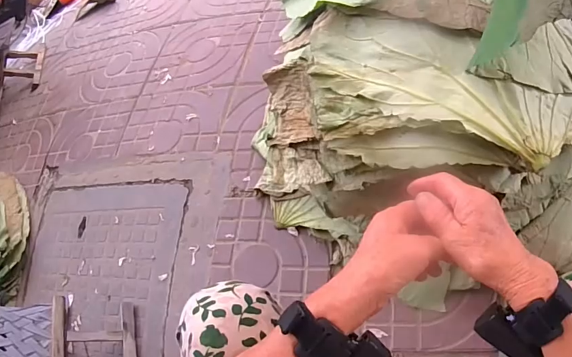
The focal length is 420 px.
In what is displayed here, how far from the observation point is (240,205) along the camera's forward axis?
34.55 inches

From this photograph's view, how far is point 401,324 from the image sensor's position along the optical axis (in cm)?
68.3

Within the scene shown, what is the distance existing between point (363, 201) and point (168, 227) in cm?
47.9

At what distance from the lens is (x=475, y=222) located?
11.91 inches

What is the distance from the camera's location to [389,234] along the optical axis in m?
0.321

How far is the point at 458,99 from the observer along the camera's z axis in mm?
471

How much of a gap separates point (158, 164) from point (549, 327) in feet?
2.977

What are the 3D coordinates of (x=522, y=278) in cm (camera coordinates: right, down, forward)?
(17.7, 7.5, 27.5)

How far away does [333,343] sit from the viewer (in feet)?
0.964

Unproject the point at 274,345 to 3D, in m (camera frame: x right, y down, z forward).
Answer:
(-0.013, 0.120, 0.293)

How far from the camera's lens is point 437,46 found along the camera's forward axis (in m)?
0.509

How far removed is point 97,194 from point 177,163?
24.6 cm

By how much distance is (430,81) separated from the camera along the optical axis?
0.490 m

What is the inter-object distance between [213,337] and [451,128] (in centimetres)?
34.7

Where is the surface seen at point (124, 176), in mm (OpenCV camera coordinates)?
(-414, -21, 1005)

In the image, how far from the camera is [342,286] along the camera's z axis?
0.303 meters
